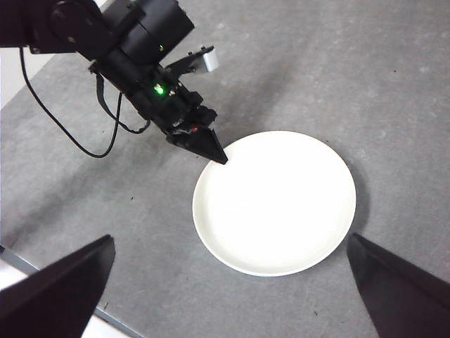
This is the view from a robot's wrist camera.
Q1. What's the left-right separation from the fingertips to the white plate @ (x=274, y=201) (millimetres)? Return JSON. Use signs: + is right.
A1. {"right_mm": 60}

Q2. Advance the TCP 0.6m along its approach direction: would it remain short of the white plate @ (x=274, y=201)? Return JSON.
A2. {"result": false}

